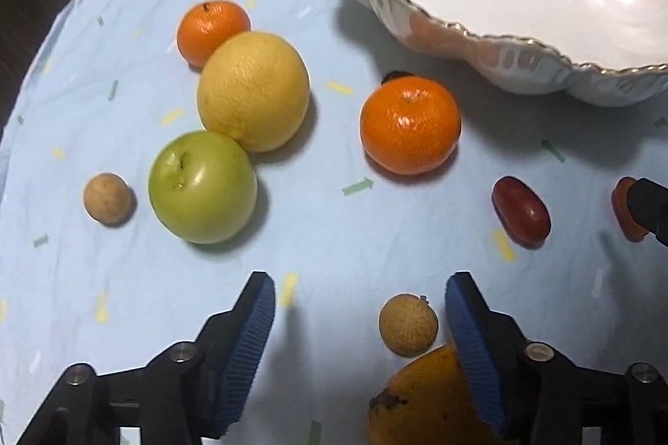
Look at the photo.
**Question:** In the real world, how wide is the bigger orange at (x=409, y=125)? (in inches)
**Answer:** 2in.

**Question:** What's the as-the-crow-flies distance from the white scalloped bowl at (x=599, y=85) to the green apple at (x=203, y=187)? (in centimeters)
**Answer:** 17cm.

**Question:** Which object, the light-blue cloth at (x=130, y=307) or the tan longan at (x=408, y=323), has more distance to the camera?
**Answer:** The light-blue cloth.

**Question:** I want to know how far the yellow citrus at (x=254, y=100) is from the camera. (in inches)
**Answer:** 6in.

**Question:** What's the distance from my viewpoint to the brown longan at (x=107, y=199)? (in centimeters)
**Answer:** 16cm.

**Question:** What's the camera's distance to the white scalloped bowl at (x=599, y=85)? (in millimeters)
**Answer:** 137mm.

